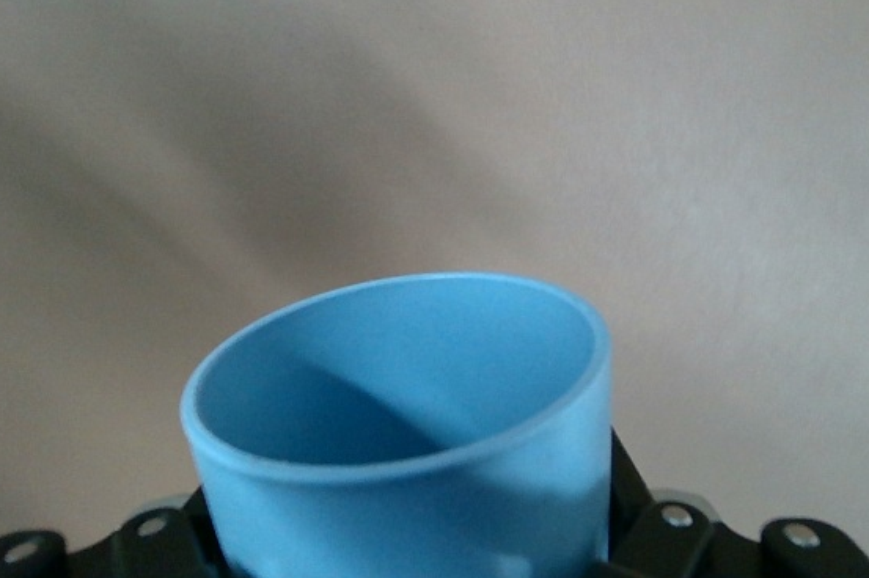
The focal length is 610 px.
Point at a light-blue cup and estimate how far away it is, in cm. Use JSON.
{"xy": [398, 435], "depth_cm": 15.5}
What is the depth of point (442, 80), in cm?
31.0
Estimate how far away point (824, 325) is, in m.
0.317
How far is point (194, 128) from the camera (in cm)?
32.8
